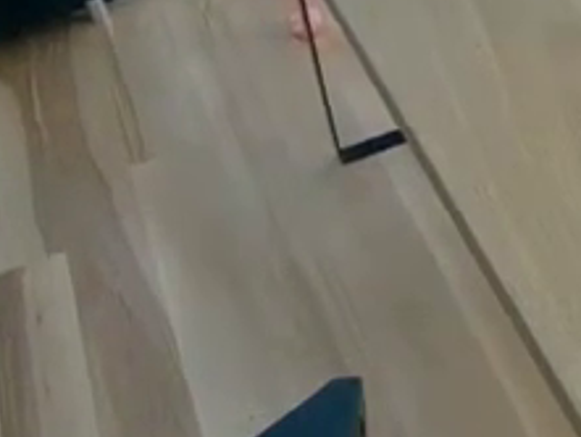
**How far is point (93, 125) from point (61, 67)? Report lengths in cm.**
6.8

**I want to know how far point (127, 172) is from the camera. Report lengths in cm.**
51.8

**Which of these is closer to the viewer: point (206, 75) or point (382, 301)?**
point (382, 301)

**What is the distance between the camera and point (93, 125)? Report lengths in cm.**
55.0

